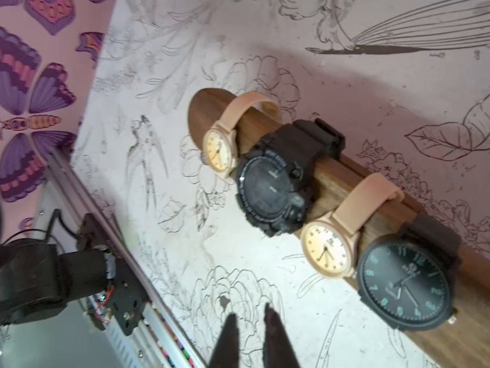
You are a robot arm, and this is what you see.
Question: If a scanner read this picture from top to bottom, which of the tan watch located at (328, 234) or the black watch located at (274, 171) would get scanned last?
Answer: The tan watch

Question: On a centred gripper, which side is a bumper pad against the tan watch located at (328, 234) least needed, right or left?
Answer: Left

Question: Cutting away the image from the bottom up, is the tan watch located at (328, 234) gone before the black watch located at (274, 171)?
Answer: Yes

